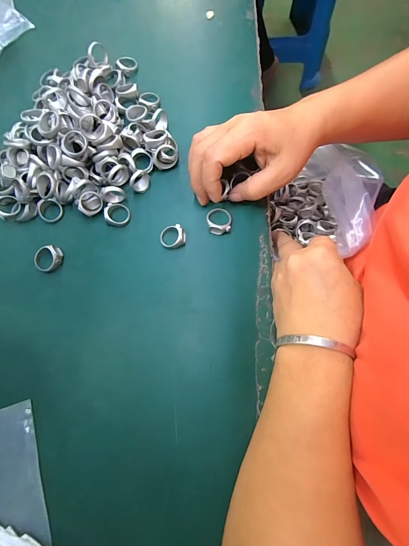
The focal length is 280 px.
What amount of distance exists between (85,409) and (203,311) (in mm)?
130

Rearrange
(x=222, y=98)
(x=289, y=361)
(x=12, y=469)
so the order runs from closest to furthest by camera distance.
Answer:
(x=289, y=361), (x=12, y=469), (x=222, y=98)

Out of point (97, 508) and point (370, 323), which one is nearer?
point (370, 323)

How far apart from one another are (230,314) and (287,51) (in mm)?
1230

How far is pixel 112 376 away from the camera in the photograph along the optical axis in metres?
0.248

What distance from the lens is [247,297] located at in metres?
0.260

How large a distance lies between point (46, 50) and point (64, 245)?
265 mm

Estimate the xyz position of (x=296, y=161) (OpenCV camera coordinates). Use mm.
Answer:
(80, -97, 245)

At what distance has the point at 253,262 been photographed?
0.268 m

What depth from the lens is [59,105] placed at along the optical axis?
29.1 cm

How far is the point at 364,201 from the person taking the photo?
0.840 feet

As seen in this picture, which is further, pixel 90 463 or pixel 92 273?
pixel 92 273

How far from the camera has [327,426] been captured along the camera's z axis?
0.177m

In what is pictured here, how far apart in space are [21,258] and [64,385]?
0.129 metres

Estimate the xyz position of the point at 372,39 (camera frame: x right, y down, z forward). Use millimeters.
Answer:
(720, -1002, 1207)

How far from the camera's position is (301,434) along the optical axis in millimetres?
180

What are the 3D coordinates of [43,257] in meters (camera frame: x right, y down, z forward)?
(-0.154, -0.015, 0.270)

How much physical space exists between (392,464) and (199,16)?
48.1 centimetres

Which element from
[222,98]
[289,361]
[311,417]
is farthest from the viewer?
[222,98]

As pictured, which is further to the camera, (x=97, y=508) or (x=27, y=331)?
(x=27, y=331)

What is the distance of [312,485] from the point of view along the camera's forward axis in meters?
0.167

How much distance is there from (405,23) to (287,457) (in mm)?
1800

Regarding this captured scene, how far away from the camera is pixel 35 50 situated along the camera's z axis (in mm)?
346
